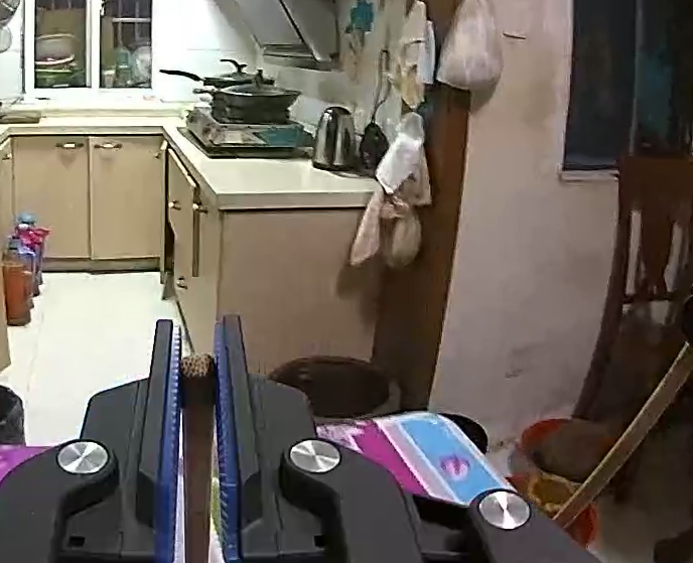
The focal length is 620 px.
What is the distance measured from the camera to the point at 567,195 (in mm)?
1766

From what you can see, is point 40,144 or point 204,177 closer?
point 204,177

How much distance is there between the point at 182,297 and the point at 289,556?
98.51 inches

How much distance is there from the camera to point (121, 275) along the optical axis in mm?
3054

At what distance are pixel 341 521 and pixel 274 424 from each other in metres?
0.025

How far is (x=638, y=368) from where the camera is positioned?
1873 millimetres

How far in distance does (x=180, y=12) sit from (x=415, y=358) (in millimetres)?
2447

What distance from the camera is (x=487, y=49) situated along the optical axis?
4.669 ft

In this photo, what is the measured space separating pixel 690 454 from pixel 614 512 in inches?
18.23

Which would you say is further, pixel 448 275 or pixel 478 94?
pixel 448 275

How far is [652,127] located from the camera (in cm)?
198.4

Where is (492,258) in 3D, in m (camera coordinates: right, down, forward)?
(0.408, -0.053, 1.706)

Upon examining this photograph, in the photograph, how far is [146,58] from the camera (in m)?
3.298

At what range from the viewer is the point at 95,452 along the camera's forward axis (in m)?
0.081

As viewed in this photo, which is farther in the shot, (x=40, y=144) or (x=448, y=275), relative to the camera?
(x=40, y=144)

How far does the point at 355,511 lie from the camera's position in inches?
3.03

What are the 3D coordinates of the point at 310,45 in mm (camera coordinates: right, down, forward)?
(-112, -858, 2163)
